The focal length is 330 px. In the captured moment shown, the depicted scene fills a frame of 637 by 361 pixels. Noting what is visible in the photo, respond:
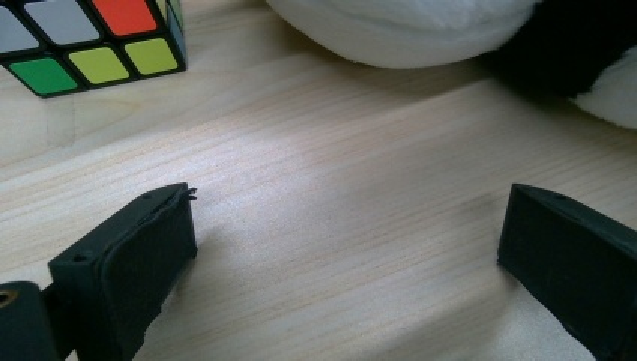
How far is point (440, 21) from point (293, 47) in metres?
0.07

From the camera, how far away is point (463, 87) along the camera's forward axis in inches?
4.98

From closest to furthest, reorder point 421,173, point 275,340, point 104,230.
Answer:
point 104,230, point 275,340, point 421,173

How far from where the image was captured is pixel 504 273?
0.321ft

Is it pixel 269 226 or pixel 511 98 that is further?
pixel 511 98

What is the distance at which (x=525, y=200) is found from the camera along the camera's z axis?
0.08m

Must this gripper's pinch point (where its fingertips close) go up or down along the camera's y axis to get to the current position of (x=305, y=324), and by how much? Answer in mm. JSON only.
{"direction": "down", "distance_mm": 33}

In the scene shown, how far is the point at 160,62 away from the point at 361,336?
0.384ft

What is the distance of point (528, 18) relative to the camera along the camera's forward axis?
3.69 inches

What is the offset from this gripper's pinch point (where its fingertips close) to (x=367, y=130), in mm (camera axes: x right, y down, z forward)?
(8, -26, 5)

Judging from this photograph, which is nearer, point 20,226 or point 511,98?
point 20,226

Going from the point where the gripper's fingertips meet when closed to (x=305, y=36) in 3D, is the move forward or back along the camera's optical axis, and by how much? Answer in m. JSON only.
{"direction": "forward", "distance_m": 0.025}

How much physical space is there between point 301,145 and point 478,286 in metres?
0.07

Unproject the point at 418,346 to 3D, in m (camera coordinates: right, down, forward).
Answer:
(0.027, 0.046, 0.089)

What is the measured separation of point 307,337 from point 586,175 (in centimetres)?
10.7

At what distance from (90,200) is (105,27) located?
0.185 ft

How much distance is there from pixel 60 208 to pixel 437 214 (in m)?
0.12

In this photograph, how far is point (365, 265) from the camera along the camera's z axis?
0.322ft

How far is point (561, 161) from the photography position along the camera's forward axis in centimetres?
11.3

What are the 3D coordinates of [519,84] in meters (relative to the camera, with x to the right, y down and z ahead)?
(0.079, -0.038, 0.128)

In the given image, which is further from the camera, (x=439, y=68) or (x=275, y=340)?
(x=439, y=68)

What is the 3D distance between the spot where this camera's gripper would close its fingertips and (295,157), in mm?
24

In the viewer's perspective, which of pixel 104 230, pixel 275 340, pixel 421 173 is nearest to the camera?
pixel 104 230

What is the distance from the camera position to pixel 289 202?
0.11 metres

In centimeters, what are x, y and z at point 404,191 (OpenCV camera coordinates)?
(2.9, 0.4, 10.8)

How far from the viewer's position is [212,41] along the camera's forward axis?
5.41 inches

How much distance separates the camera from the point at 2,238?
0.332 feet
